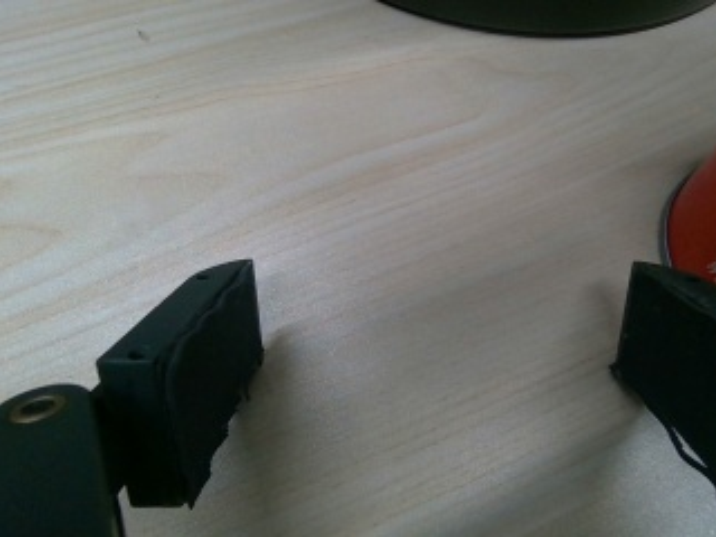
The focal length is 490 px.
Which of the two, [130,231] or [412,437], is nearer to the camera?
[412,437]

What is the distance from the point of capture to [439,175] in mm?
126

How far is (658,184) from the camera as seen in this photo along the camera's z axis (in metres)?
0.120

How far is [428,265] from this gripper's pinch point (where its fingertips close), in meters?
0.009

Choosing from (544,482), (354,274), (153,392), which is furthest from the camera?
(354,274)

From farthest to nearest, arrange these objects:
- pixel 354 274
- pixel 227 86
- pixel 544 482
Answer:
1. pixel 227 86
2. pixel 354 274
3. pixel 544 482

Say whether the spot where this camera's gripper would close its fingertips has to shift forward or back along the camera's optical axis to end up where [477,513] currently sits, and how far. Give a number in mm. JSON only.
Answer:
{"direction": "back", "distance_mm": 23}

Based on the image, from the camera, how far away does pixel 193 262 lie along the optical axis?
0.391ft

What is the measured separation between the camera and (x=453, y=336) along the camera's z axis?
0.346 feet

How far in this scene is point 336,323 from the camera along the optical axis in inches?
4.30

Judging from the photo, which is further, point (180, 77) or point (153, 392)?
point (180, 77)

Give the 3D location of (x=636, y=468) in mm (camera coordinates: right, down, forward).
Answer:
(54, 39, 90)

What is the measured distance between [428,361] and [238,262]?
0.145 ft

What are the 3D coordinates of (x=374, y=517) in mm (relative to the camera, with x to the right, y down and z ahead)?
(3, 47, 90)

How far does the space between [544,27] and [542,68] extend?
0.048 ft

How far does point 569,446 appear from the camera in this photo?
0.305 ft

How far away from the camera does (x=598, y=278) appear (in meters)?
0.109

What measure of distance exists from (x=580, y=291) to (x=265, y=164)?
86mm

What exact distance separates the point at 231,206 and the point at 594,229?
91 mm

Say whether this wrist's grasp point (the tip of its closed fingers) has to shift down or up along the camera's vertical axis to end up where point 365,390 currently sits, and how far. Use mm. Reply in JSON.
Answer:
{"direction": "down", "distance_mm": 18}

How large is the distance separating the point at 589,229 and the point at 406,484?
7.4cm

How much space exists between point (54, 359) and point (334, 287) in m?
0.062

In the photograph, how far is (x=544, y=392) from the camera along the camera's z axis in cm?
9.8

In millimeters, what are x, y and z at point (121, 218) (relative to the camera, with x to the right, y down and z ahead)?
(-59, -13, 127)

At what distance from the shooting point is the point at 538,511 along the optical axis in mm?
88

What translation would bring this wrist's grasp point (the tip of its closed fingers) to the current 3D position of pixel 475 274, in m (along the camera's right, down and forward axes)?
(0.008, -0.006, 0.000)

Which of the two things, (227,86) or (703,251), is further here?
(227,86)
